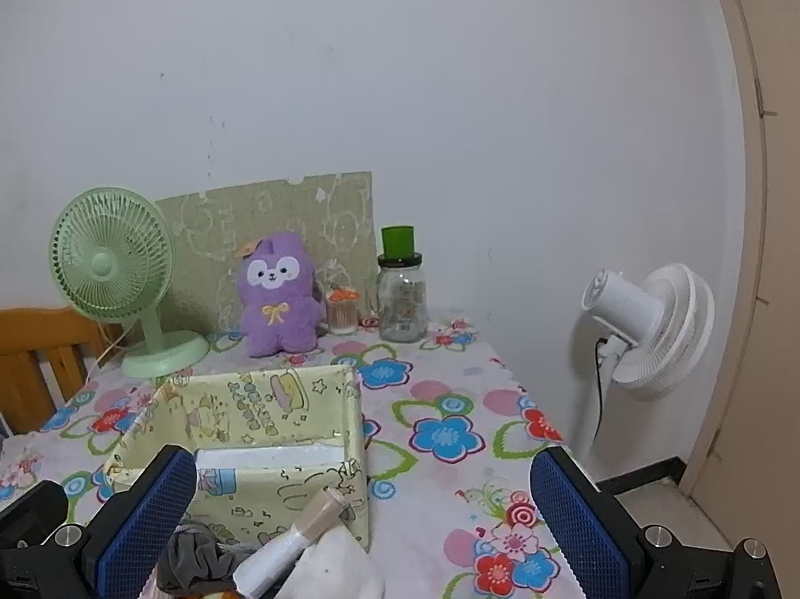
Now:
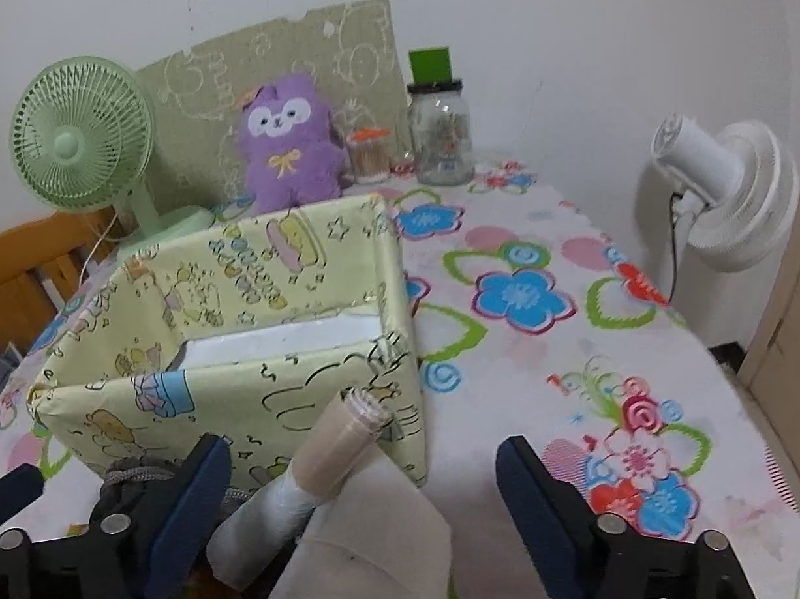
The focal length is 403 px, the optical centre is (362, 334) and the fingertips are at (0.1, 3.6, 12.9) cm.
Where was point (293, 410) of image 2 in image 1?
[294, 497]
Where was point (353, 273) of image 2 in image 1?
[327, 417]
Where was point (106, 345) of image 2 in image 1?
[151, 444]
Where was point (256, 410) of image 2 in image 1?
[272, 496]
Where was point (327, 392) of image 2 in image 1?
[315, 487]
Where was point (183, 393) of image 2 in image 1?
[231, 482]
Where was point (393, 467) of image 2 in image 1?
[350, 534]
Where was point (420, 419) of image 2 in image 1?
[366, 509]
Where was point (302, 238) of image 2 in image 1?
[294, 390]
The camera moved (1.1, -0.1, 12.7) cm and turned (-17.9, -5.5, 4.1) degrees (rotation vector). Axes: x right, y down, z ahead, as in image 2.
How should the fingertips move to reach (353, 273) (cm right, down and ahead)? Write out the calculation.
In image 1: (327, 417)
Lens distortion: too large to triangulate
Estimated depth ≈ 27.2 cm
Right of the camera = (x - centre x) · depth / focal length = (353 - 362) · 27.2 / 403 = -0.6 cm
Down from the camera = (y - centre y) · depth / focal length = (273 - 334) · 27.2 / 403 = -4.1 cm
Offset = (right, down, depth) - fingertips = (-0.6, -4.1, 27.2) - (0.1, 3.6, 12.9) = (-0.7, -7.7, 14.3) cm
Between the fingers? no
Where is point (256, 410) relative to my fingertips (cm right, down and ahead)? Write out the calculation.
In image 1: (272, 496)
Lens distortion: small
Without the rotation = (272, 496) rotated by (17.9, 5.5, -4.1) degrees = (323, 365)
Shift in x = 323 - 256 = 67 px
Pixels from centre = 323 - 362 = -39 px
Depth = (focal length · move right - pixels from centre · move ahead) / shift = (403 · 1.1 - (-39) · 12.7) / 67 = (443.3 - (-495.3)) / 67 = 938.6 / 67 = 14.0 cm
Right of the camera = (x - centre x) · depth / focal length = (256 - 362) · 14.0 / 403 = -3.7 cm
Down from the camera = (y - centre y) · depth / focal length = (410 - 334) · 14.0 / 403 = 2.6 cm
Offset = (right, down, depth) - fingertips = (-3.7, 2.6, 14.0) - (0.1, 3.6, 12.9) = (-3.8, -1.0, 1.1) cm
Between the fingers? maybe
